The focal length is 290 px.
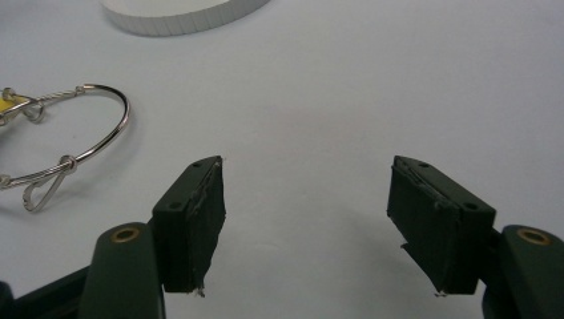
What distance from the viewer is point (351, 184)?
136 mm

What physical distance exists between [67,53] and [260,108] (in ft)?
0.566

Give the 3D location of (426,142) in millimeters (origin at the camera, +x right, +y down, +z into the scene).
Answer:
(72, -8, 144)

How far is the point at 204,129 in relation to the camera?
0.164 m

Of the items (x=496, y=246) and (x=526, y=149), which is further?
(x=526, y=149)

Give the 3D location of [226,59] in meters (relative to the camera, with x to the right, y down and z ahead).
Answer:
(-0.037, -0.069, 0.198)

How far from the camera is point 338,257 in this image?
118 mm

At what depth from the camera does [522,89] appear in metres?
0.157

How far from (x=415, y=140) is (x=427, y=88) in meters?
0.039

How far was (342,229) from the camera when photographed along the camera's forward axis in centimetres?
12.4

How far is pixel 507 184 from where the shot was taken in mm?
128

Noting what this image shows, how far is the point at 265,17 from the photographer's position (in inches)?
8.68

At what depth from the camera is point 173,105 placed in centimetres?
17.8

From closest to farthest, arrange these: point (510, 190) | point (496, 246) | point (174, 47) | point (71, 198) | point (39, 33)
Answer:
1. point (496, 246)
2. point (510, 190)
3. point (71, 198)
4. point (174, 47)
5. point (39, 33)

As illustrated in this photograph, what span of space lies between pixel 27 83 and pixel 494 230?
0.925ft

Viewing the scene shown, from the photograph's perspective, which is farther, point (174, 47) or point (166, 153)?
point (174, 47)

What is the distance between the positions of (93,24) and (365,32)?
0.224m
